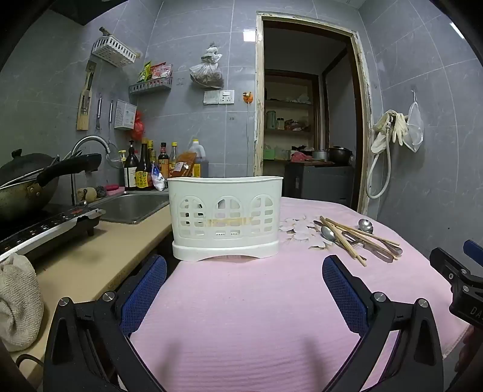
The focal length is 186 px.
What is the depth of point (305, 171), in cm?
132.8
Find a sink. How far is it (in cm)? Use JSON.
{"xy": [132, 207], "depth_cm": 75.2}
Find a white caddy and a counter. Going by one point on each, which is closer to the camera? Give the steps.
White caddy: pixel (225, 217), depth ≈ 26.9 cm
Counter: pixel (90, 256), depth ≈ 23.2 cm
Comparison: 23.2 < 26.9
Answer: counter
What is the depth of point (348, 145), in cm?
141.4
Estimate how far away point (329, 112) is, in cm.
177.6
